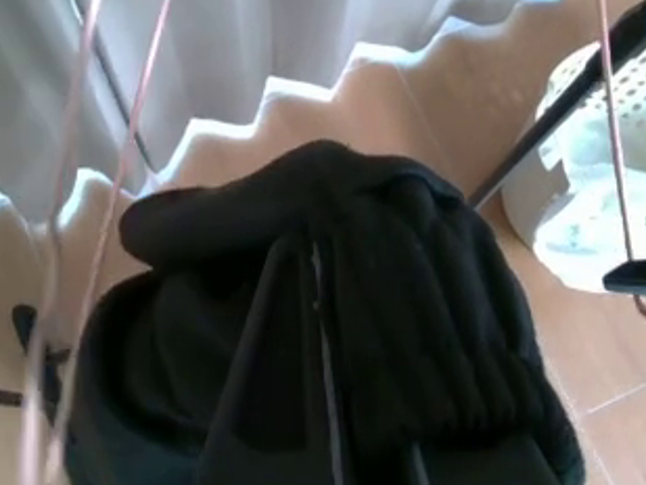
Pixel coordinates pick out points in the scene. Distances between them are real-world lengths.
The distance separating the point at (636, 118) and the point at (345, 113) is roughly 0.58m.
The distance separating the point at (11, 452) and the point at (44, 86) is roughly 0.67m.
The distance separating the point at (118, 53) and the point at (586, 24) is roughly 1.08m.
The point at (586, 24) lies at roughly 1.57m from the camera.
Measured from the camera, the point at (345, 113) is 1.46m away.
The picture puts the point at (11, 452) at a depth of 1.22m.
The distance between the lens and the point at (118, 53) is 0.96m.
